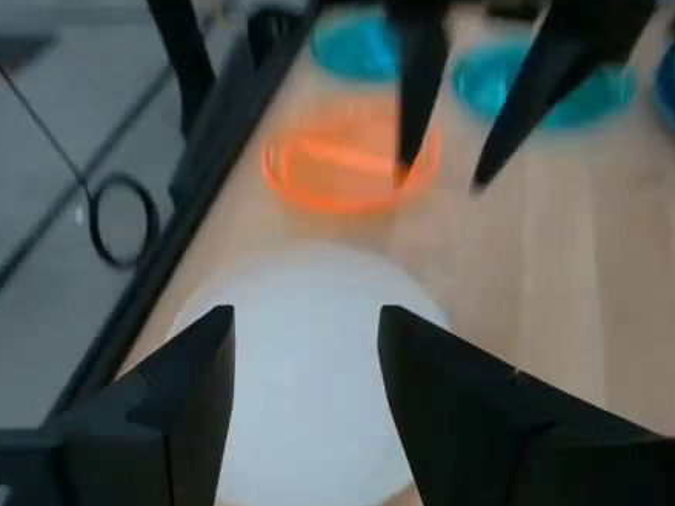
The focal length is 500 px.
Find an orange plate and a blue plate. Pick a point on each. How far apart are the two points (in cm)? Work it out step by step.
Orange plate: pixel (329, 159), depth ≈ 46.6 cm
Blue plate: pixel (486, 68), depth ≈ 50.8 cm
Gap in the image plane ≈ 19.6 cm
Depth gap = 50.8 - 46.6 = 4.2 cm
Total distance = sqrt(gap in the image plane^2 + depth gap^2) = sqrt(19.6^2 + 4.2^2) = 20.0 cm
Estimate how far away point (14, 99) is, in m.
2.536
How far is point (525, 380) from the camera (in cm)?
7.1
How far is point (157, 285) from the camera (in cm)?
39.1
